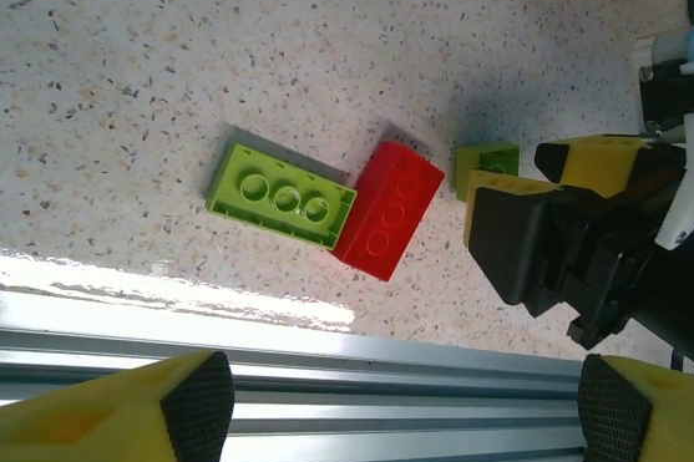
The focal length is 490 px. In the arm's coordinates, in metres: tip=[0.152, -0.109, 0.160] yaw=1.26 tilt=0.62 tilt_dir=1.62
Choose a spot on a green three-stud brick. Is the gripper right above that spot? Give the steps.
Green three-stud brick: at (280, 194)
Going straight down, the gripper lands at: (223, 207)
Gap right in the picture ≈ 0.027 m
Gap up in the picture ≈ 0.001 m
Picture right, in the arm's axes = (cos(yaw), sin(yaw)) = (cos(1.26), sin(1.26)) = (0.306, 0.952)
Picture up, in the arm's axes = (-sin(yaw), cos(yaw)) = (-0.952, 0.306)
Move = gap right * picture right + gap up * picture up = 0.027 * (0.306, 0.952) + 0.001 * (-0.952, 0.306) = (0.007, 0.026) m
New position = tip + move = (0.152, -0.109) + (0.007, 0.026) = (0.159, -0.083) m
Distance to move = sqrt(0.007^2 + 0.026^2) = 0.027 m
Lined up (within 0.02 m)? 0.027 >= 0.02, so no
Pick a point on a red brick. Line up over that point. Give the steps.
Red brick: at (389, 209)
Going straight down, the gripper lands at: (223, 207)
Gap right in the picture ≈ 0.077 m
Gap up in the picture ≈ -0.011 m
Picture right, in the arm's axes = (cos(yaw), sin(yaw)) = (cos(1.26), sin(1.26)) = (0.306, 0.952)
Picture up, in the arm's axes = (-sin(yaw), cos(yaw)) = (-0.952, 0.306)
Move = gap right * picture right + gap up * picture up = 0.077 * (0.306, 0.952) + (-0.011) * (-0.952, 0.306) = (0.034, 0.070) m
New position = tip + move = (0.152, -0.109) + (0.034, 0.070) = (0.186, -0.039) m
Distance to move = sqrt(0.034^2 + 0.070^2) = 0.078 m
Lined up before moving (within 0.02 m)? 0.078 >= 0.02, so no
